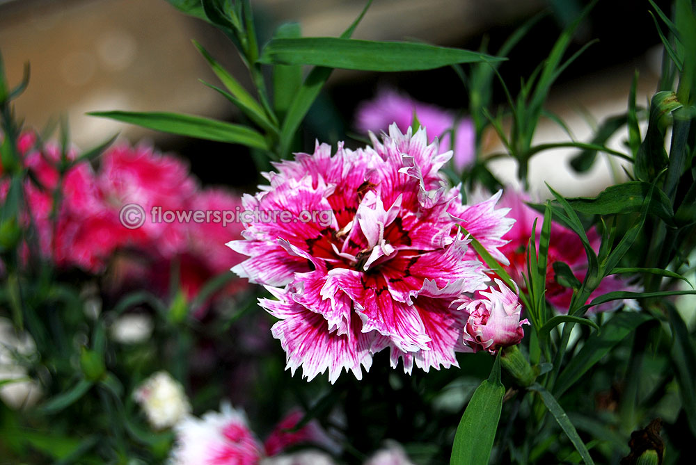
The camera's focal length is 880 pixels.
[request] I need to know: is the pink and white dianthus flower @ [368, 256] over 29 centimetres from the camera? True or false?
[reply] False.
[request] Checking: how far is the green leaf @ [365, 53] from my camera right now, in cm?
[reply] 18 centimetres.
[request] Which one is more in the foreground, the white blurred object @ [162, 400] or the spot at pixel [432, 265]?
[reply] The spot at pixel [432, 265].
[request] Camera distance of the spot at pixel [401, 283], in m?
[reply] 0.17 metres.
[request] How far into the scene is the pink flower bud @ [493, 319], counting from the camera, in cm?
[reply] 15 centimetres.
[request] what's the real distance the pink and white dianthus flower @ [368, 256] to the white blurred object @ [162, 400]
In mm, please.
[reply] 96 millimetres.
